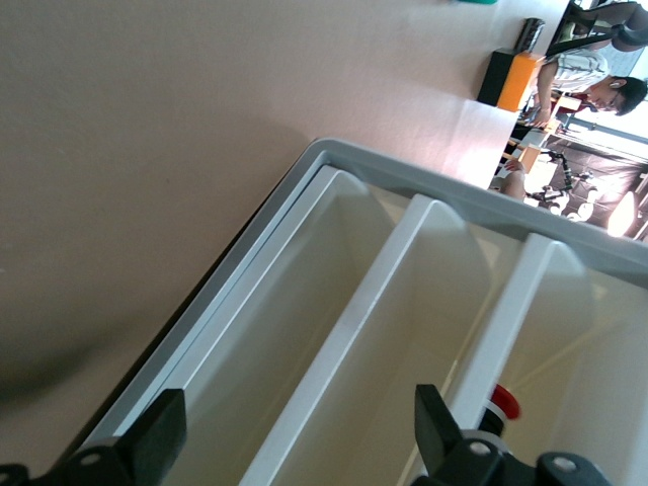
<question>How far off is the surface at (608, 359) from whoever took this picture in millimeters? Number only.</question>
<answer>208</answer>
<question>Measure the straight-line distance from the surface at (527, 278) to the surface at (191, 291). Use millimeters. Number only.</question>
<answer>178</answer>
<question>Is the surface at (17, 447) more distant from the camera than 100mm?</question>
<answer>Yes</answer>
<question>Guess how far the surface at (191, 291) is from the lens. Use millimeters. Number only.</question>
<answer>220</answer>
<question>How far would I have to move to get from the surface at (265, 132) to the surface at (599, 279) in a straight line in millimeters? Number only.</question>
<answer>197</answer>
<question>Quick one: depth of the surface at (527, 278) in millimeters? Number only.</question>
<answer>195</answer>
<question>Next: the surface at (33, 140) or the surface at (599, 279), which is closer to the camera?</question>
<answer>surface at (33, 140)</answer>
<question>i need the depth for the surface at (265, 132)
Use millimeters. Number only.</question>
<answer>217</answer>
